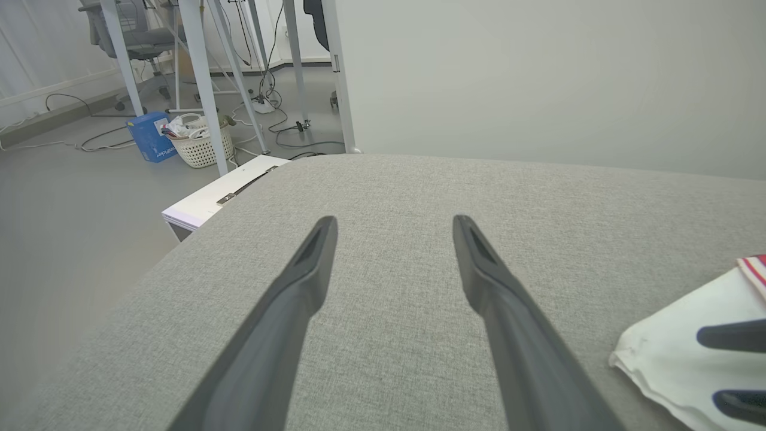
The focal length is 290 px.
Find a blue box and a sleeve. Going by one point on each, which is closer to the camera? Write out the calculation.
Blue box: pixel (149, 134), depth ≈ 128.0 cm
Sleeve: pixel (659, 354), depth ≈ 16.2 cm
Compare the depths: 16.2 < 128.0
Closer: sleeve
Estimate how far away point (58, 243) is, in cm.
93.3
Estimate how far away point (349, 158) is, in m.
0.439
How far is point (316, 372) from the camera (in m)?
0.180
